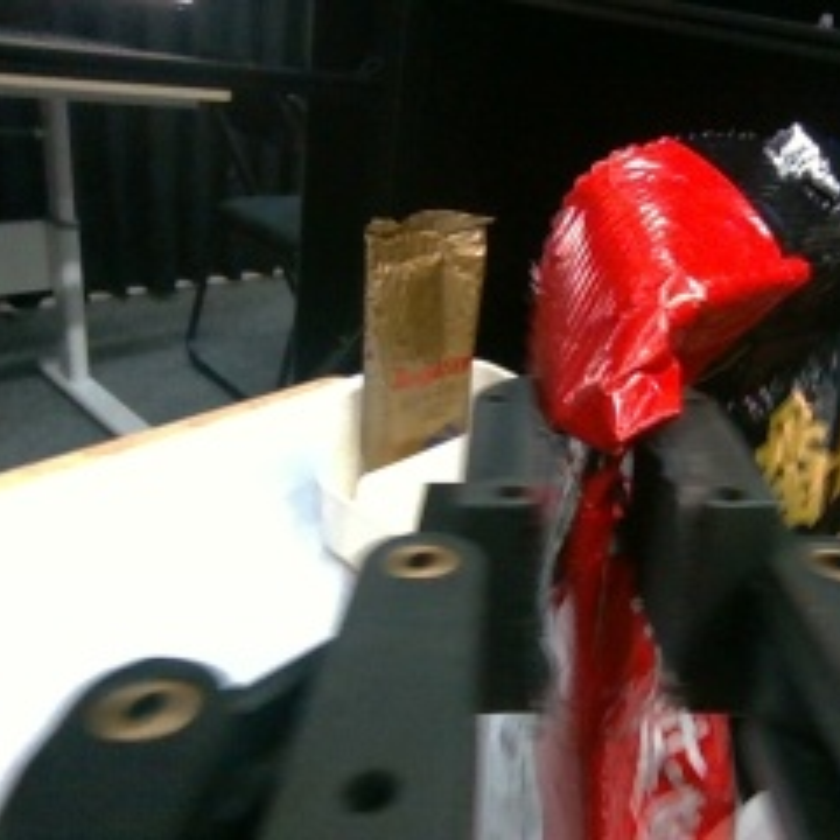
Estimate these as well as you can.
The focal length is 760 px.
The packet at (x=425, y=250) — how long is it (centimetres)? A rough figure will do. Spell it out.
fourteen centimetres
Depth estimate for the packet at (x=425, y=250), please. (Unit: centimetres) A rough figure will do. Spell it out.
forty-two centimetres
